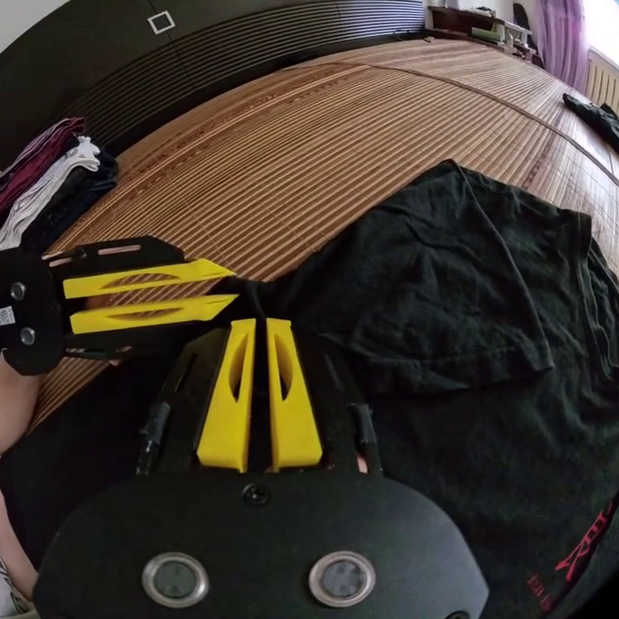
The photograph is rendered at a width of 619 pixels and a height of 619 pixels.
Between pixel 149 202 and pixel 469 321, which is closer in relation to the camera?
pixel 469 321

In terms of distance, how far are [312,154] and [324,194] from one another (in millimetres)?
142

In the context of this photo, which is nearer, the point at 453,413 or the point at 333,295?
the point at 453,413

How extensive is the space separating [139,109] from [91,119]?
26.5 centimetres

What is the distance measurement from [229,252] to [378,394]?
298 mm

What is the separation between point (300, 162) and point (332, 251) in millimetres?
254

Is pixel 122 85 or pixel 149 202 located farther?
pixel 122 85

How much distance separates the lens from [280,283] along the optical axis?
0.335 metres

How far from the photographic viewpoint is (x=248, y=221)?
413 mm

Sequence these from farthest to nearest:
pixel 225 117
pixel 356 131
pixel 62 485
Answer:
pixel 225 117
pixel 356 131
pixel 62 485

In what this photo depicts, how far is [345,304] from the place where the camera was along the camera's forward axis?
0.306 metres

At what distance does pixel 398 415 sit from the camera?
0.246 metres

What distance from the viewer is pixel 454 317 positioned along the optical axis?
10.98 inches

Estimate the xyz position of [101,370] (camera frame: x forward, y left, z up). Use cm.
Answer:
(31.1, 32.6, -10.5)

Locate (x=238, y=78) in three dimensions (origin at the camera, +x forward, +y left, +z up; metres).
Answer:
(1.022, 0.330, 1.294)

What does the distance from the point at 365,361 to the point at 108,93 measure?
157.0cm

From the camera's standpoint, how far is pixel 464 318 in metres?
0.276

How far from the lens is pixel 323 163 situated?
455 millimetres

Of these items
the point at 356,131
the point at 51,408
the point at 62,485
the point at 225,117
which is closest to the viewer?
the point at 62,485

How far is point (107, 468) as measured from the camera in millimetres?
233

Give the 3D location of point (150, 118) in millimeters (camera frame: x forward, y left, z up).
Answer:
(920, 789, 1012)

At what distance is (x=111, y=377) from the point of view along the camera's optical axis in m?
0.295

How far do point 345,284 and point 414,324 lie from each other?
9.6 centimetres
